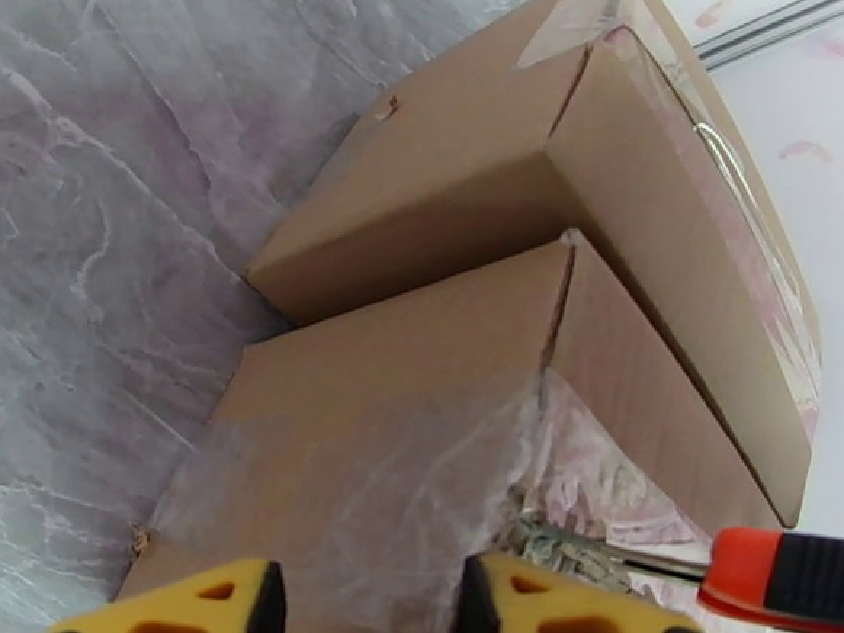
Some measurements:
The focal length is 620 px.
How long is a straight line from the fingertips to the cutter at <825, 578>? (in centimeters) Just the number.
7.1
